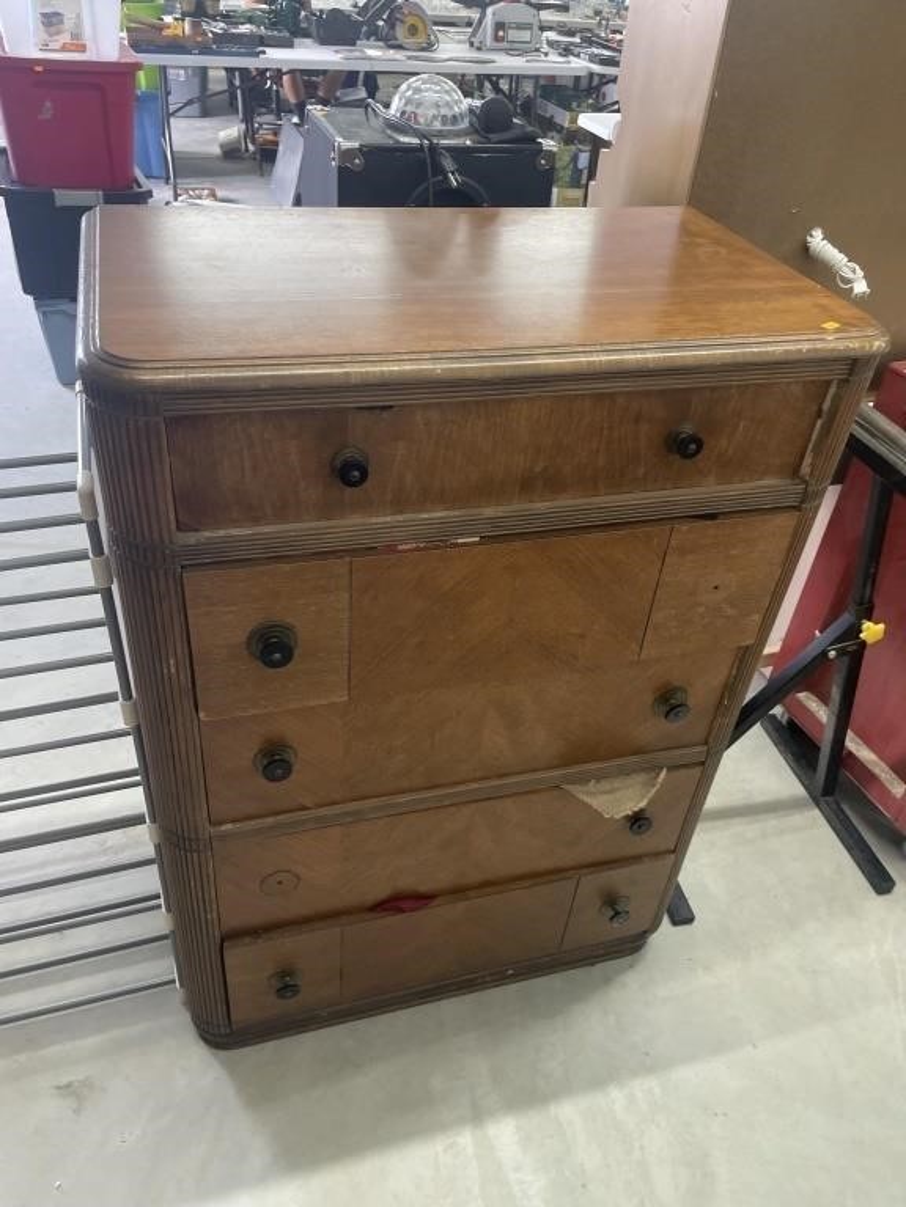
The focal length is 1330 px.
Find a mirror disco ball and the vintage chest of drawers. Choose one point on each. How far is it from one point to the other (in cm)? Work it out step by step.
Mirror disco ball: at (431, 104), depth ~ 238.3 cm
Vintage chest of drawers: at (439, 572), depth ~ 164.6 cm
Offset across the image ~ 85.8 cm
Depth offset = 238.3 - 164.6 = 73.7 cm
Straight-line distance = sqrt(offset across the image**2 + depth offset**2) = sqrt(85.8**2 + 73.7**2) = 113.1 cm
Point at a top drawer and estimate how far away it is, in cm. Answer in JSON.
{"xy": [483, 453], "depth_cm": 155.9}
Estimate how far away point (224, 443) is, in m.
1.46
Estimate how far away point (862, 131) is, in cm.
206.2
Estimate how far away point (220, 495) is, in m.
1.49
